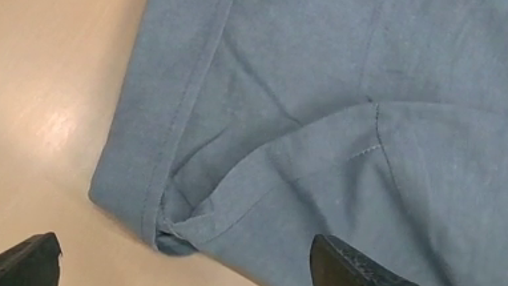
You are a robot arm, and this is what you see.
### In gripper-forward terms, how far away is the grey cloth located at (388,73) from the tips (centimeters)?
16.1 cm

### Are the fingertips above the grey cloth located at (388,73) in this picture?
no

